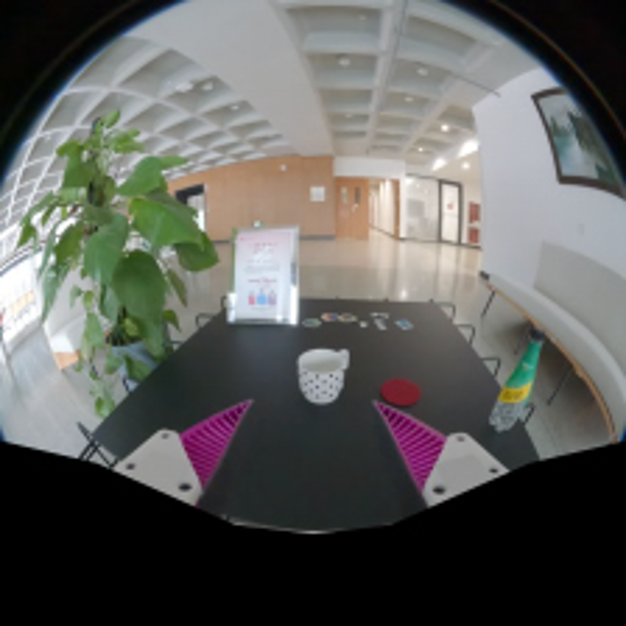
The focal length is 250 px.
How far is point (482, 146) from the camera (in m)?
2.341
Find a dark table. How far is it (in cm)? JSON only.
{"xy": [280, 462], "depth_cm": 32.5}
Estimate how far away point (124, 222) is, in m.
0.402
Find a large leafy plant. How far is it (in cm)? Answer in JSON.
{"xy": [113, 238], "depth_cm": 37.7}
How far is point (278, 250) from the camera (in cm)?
80.1
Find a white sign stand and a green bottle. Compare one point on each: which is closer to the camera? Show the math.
White sign stand: pixel (266, 275), depth ≈ 81.0 cm
Green bottle: pixel (515, 384), depth ≈ 29.3 cm
Compare the depths: 29.3 < 81.0
Closer: green bottle
